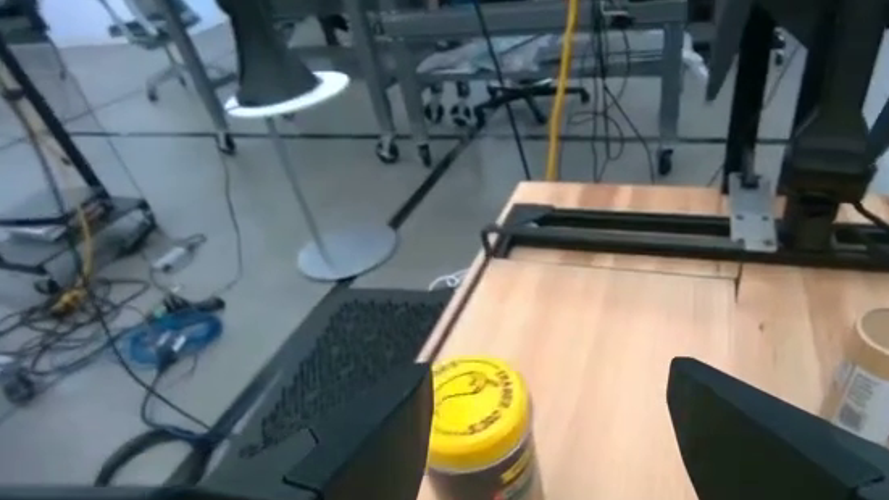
Operator: if the hand moves 0.03m straight ahead, does it still fall short of the yellow-lidded jar @ (473, 465)
Reply YES or NO.
Robot: YES
Operator: tell me up or down in the wrist image to point at the yellow-lidded jar @ (473, 465)
Robot: For pointing at the yellow-lidded jar @ (473, 465), the required shift in the wrist image is down.
Operator: To center the gripper on the yellow-lidded jar @ (473, 465), go left or right?
Robot: Aligning the TCP with the yellow-lidded jar @ (473, 465) requires a shift to the left.
